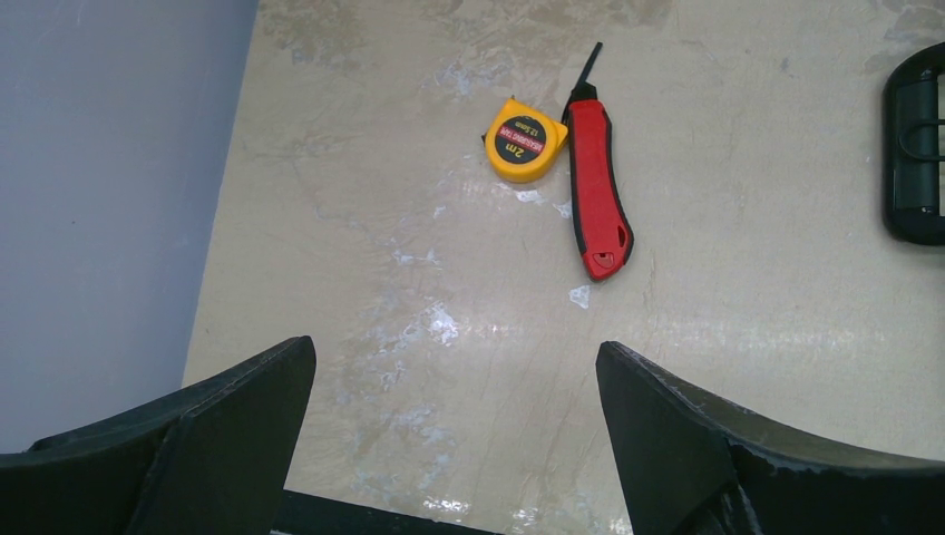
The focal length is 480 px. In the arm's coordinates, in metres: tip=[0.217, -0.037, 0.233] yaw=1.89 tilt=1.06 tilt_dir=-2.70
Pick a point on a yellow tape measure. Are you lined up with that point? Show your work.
Yellow tape measure: pixel (526, 136)
Going straight down, the gripper lands at: (529, 362)
Error right in the image ≈ 0.004 m
Error up in the image ≈ 0.171 m
Image right, in the arm's axes = (cos(yaw), sin(yaw)) = (cos(1.89), sin(1.89)) = (-0.314, 0.949)
Image up, in the arm's axes = (-sin(yaw), cos(yaw)) = (-0.949, -0.314)
Move = error right × image right + error up × image up = 0.004 × (-0.314, 0.949) + 0.171 × (-0.949, -0.314) = (-0.164, -0.050) m
Goal = tip + move = (0.217, -0.037) + (-0.164, -0.050) = (0.053, -0.087) m
Length of the move = √((-0.164)² + (-0.050)²) = 0.171 m
Lined up (within 0.02 m)? 0.171 ≥ 0.02, so no
